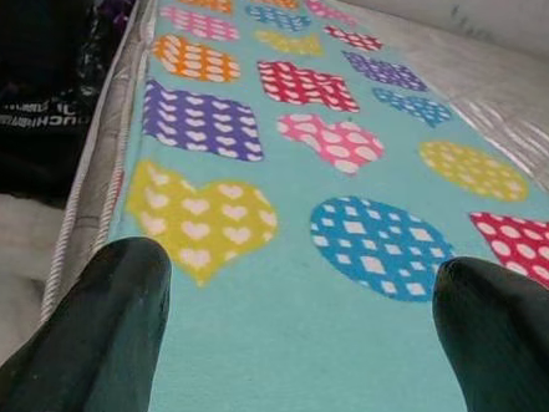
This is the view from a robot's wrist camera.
how far away is the spot at column 283, row 350 from the camera in this shot
Answer in a sentence. -> It's roughly 28.6 cm from the lens.
Are the camera and the spot at column 65, row 248 separated by more than 30 cm? -> yes
depth from camera for the spot at column 52, row 337
Tell me briefly. -> Roughly 6.5 cm.
